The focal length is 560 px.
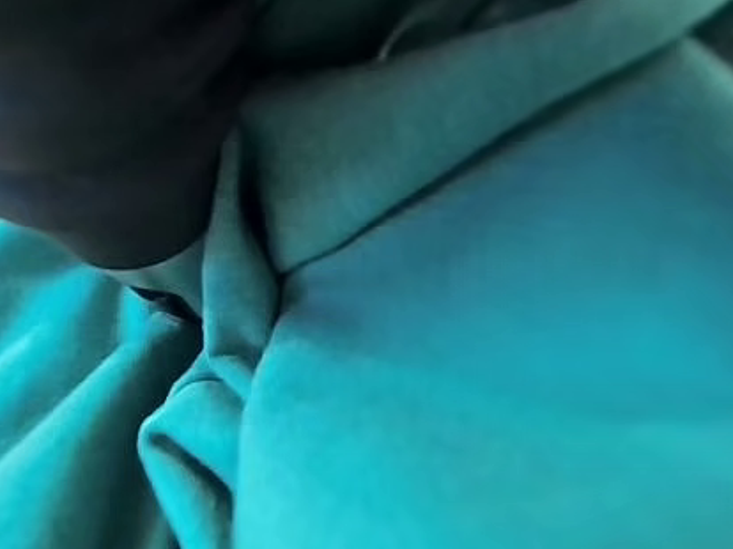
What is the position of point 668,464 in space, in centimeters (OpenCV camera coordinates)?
(3.3, 2.1, 6.6)

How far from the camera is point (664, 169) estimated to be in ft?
0.25

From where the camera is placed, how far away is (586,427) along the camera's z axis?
0.230 ft

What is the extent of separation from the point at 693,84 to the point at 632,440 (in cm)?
4.5

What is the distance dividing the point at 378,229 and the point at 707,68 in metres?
0.05

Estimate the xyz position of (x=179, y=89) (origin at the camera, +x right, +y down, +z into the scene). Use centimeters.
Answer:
(-2.1, -2.1, 6.2)

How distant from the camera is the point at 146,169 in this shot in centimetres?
6.7

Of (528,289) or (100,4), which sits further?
(528,289)

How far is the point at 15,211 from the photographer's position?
69 mm

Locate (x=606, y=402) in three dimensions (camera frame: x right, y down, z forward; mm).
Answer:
(28, 15, 71)

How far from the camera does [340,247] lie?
0.08 m

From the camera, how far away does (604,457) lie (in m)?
0.07

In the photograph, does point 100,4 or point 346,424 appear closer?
point 100,4

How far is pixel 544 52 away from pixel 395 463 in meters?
0.06

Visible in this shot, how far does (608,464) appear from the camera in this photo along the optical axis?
2.65 inches

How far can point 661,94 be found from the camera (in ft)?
0.25

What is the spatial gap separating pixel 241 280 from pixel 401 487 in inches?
1.32

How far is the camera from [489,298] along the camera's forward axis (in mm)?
77

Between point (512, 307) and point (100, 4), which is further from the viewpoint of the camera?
point (512, 307)

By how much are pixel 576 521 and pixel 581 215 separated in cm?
3.7

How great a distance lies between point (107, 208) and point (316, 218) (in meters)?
0.03
